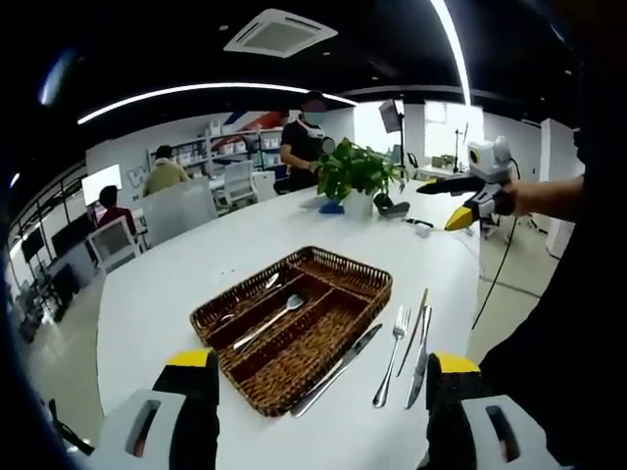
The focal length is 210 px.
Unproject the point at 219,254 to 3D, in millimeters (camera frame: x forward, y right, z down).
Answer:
(656, -371, -6)

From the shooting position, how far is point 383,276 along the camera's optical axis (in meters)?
0.43

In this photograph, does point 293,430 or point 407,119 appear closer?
point 293,430

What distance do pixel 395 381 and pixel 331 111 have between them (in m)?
7.05

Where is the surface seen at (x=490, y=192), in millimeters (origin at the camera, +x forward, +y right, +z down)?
(242, 261, -101)

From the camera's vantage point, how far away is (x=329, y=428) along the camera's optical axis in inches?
8.07

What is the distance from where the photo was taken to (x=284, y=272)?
496 mm

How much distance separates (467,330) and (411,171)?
10.987ft

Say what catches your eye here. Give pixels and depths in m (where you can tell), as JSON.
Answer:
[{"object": "white table", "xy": [167, 284], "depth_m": 0.503}, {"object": "potted plant", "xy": [358, 171], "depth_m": 0.720}, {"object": "fork", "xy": [382, 394], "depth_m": 0.246}, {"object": "knife", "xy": [339, 370], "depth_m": 0.288}, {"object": "brown wicker cutlery tray", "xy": [384, 284]}]

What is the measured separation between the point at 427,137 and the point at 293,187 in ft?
15.16

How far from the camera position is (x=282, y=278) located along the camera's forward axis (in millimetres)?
489

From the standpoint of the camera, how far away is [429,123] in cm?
404.2

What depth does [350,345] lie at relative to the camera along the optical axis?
0.32 metres

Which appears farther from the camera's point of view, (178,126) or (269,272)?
(178,126)

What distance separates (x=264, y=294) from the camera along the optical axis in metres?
0.45

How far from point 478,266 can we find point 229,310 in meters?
0.68

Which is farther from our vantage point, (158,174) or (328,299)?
(158,174)

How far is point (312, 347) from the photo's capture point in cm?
32.7
